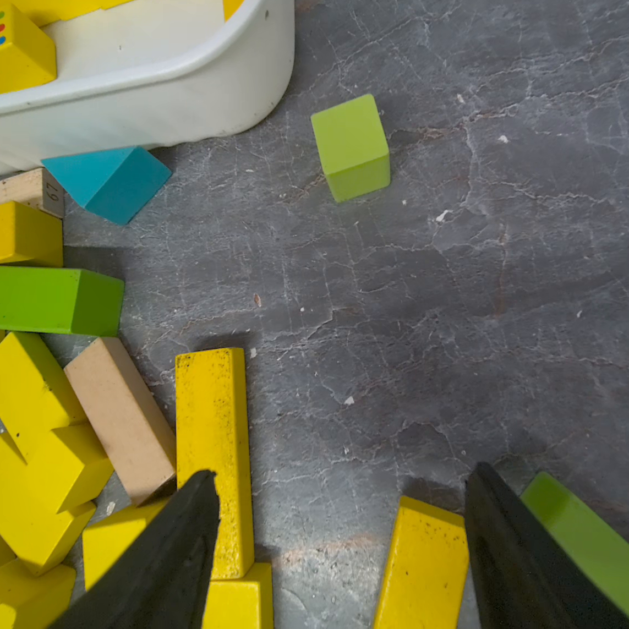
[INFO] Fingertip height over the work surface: 0.079 m.
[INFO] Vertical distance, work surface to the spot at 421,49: 0.000 m.
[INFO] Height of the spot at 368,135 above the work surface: 0.031 m.
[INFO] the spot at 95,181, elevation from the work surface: 0.030 m.
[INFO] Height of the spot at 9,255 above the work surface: 0.029 m.
